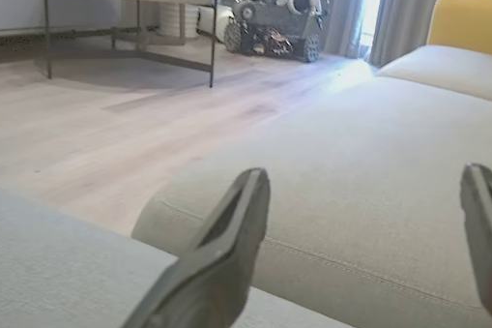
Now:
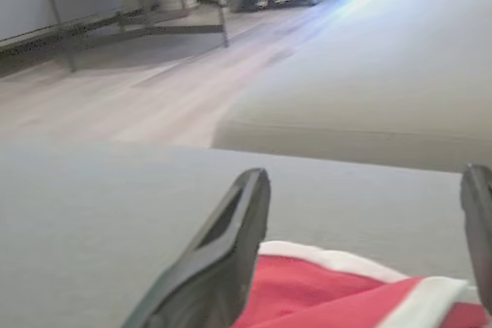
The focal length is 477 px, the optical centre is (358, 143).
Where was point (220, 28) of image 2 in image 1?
[209, 67]
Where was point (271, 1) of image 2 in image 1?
[268, 49]
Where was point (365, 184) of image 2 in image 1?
out of view
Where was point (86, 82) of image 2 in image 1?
[57, 93]
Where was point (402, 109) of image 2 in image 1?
[340, 233]
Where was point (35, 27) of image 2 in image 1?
[23, 25]
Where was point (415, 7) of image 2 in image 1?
[393, 106]
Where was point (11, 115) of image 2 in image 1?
out of view
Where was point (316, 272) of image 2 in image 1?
out of view
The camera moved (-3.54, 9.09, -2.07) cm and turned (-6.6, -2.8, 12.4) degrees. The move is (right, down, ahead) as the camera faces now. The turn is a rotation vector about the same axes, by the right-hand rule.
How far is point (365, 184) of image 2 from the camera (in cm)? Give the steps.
In image 1: out of view, so can't triangulate
Depth by eye ≈ 43.0 cm
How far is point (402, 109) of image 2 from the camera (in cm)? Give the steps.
In image 1: (340, 233)
Lens distortion: small
With the camera's turn undone = (340, 233) rotated by (6.6, 2.8, -12.4) degrees = (377, 177)
Parallax in y = 177 - 109 = 68 px
Pixels from centre = 177 - 143 = 34 px
Depth = (focal length × move down - pixels from centre × move ahead) / parallax = (477 × 9.09 - 34 × (-2.07)) / 68 = (4335.93 - (-70.38)) / 68 = 4406.31 / 68 = 64.8 cm
